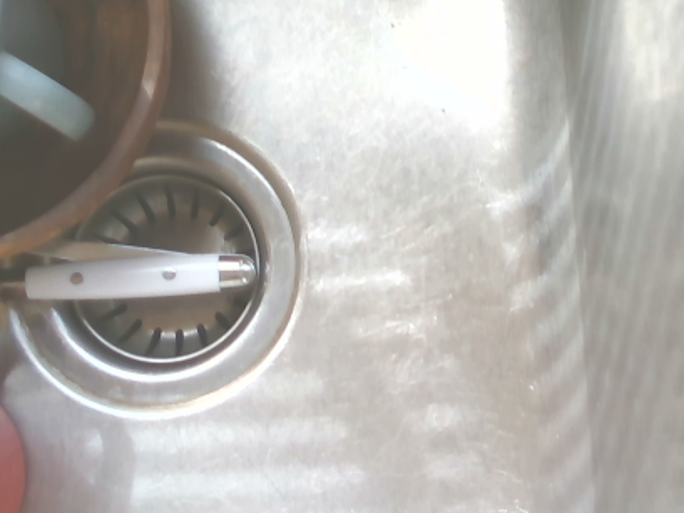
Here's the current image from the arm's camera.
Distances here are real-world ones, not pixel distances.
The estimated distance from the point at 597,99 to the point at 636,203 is 6 cm.
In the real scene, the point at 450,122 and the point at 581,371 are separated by 12 cm, point to point.
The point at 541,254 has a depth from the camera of 41 cm.
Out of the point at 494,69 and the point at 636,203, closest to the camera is the point at 636,203.
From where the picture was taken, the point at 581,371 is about 41 cm away.
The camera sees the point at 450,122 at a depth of 41 cm.
